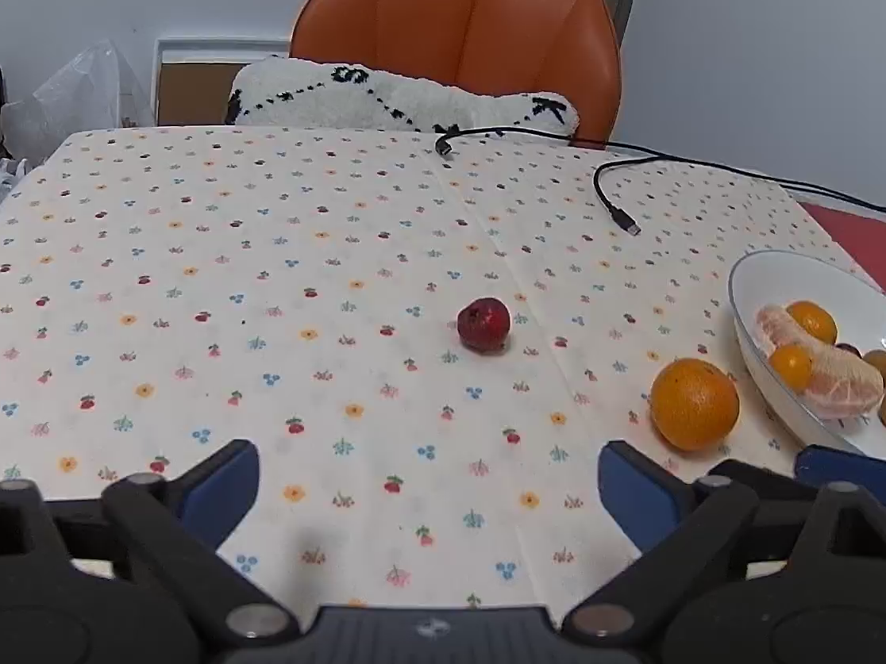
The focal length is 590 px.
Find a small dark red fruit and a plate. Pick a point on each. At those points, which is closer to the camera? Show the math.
Small dark red fruit: at (483, 324), depth ≈ 27.1 cm
Plate: at (872, 320), depth ≈ 33.4 cm
Compare the depths: 27.1 < 33.4
Answer: small dark red fruit
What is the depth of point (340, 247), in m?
0.33
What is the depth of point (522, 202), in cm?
41.8
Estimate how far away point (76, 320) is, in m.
0.25
